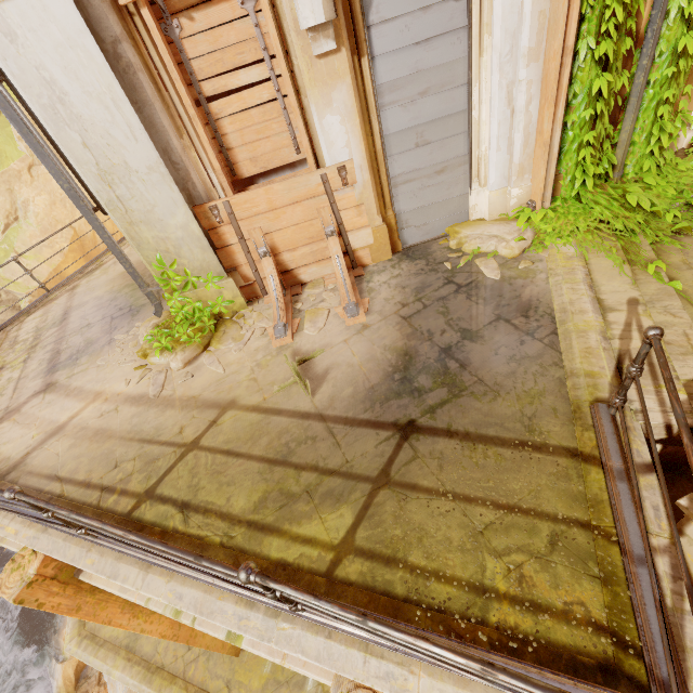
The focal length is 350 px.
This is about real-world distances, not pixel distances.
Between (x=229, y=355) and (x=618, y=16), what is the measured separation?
238 inches

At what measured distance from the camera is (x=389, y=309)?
15.5 ft

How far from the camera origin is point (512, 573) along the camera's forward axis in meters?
2.28

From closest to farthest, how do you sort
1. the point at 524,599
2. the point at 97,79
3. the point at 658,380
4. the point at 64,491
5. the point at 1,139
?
1. the point at 524,599
2. the point at 658,380
3. the point at 97,79
4. the point at 64,491
5. the point at 1,139

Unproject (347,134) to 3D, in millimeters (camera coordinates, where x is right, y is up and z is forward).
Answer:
(7, 2706, 4430)

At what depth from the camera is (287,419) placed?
378 centimetres

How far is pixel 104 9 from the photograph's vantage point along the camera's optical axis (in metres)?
3.43

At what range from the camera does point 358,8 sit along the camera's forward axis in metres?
3.78

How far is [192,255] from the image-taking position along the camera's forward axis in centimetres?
493

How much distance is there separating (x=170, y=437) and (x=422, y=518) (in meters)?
2.95

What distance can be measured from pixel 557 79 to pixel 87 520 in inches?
245

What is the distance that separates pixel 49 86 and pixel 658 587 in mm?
6574

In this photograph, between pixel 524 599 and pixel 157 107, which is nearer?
pixel 524 599

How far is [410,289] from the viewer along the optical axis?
16.1 feet

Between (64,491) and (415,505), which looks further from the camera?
(64,491)

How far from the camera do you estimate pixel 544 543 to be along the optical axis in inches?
95.5

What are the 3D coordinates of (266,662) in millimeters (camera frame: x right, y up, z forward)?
(-1554, -6163, 6766)

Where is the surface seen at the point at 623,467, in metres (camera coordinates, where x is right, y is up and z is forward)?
(2.02, -0.88, 2.53)

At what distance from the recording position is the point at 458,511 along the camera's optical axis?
2.71 m

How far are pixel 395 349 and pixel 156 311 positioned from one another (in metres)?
3.97

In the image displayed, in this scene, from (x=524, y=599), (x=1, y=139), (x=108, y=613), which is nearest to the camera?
(x=524, y=599)

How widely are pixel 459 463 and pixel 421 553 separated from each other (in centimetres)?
78
